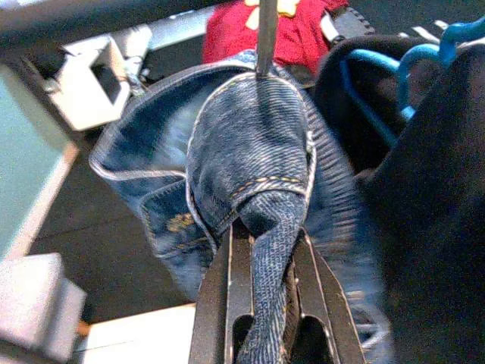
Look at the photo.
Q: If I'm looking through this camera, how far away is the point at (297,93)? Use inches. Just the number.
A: 3.8
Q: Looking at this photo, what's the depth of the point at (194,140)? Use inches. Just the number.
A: 4.5
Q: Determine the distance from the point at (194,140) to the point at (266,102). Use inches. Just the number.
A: 1.3
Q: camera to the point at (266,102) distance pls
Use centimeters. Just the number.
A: 9.7
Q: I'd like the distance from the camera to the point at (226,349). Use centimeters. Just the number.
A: 6.3
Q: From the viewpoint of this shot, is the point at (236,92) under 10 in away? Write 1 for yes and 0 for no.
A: 1
